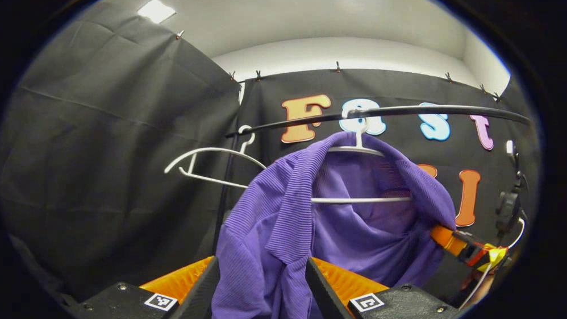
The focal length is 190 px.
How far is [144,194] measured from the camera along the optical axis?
520mm

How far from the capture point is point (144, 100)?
21.25 inches

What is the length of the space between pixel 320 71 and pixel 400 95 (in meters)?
0.519

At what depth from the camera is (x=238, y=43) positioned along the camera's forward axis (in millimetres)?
2210

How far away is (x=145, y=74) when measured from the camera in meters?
0.527

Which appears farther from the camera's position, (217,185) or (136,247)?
(217,185)

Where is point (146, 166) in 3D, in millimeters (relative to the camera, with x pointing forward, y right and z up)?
(550, -518, -22)

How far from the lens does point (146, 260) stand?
449 millimetres

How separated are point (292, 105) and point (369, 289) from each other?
1.035 m

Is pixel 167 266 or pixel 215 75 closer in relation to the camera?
pixel 167 266

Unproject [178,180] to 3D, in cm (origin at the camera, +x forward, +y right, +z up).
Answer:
(68.7, -45.5, -9.8)

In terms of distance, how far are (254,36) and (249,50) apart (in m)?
0.398

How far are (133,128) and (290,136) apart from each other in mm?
739

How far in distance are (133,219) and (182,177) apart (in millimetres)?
314

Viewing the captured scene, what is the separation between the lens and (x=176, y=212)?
2.145ft

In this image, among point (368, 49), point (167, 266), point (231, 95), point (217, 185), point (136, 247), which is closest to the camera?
point (136, 247)

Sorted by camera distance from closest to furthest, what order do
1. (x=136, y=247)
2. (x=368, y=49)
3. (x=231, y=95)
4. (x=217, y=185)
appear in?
(x=136, y=247)
(x=217, y=185)
(x=231, y=95)
(x=368, y=49)

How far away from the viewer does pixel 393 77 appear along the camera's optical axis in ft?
2.756

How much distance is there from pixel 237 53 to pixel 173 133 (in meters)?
2.656

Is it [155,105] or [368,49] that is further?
[368,49]

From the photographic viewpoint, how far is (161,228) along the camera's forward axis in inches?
22.03

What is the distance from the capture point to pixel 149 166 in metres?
0.559

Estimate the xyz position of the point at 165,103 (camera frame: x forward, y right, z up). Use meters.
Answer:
(0.646, -0.514, 0.298)
